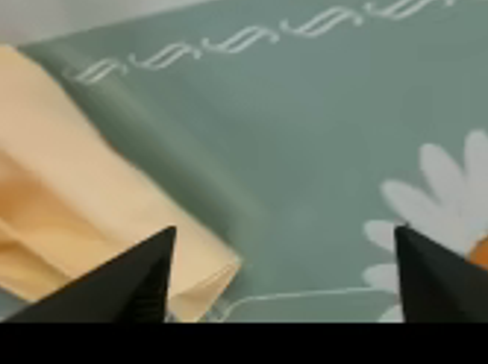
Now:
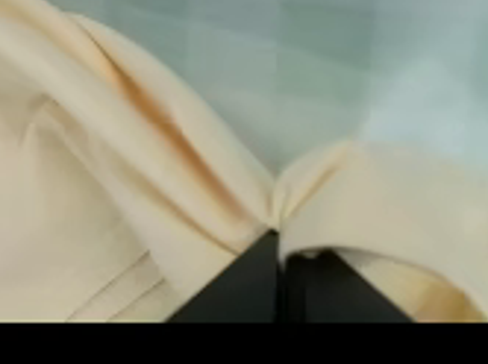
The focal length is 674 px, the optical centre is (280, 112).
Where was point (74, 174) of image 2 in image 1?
out of view
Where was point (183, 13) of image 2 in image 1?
out of view
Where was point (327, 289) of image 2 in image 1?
on the gripper
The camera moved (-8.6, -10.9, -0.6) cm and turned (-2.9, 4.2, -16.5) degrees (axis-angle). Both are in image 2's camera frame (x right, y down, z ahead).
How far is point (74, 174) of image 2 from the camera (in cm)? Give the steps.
Same point in image 1: out of view, so can't triangulate
Estimated depth ≈ 29.2 cm
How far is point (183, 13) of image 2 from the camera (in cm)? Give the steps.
Same point in image 1: out of view, so can't triangulate
Estimated depth ≈ 29.7 cm
